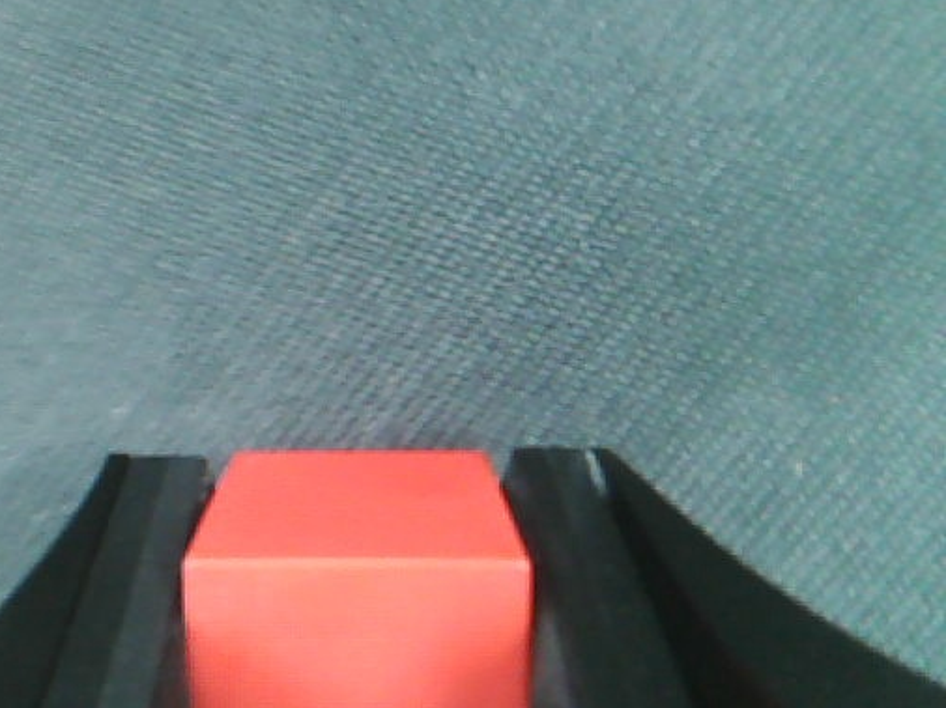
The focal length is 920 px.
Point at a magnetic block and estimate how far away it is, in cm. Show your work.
Location: (358, 583)
Edge pixels: (184, 597), (531, 597)
Apparent size = 531 - 184 = 347 px
Real size ≈ 3.4 cm
Distance = focal length · real size / apparent size = 920 · 3.4 / 347 = 9.0 cm
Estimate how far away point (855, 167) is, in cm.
12.5
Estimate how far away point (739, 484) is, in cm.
12.8
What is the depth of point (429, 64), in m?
0.128
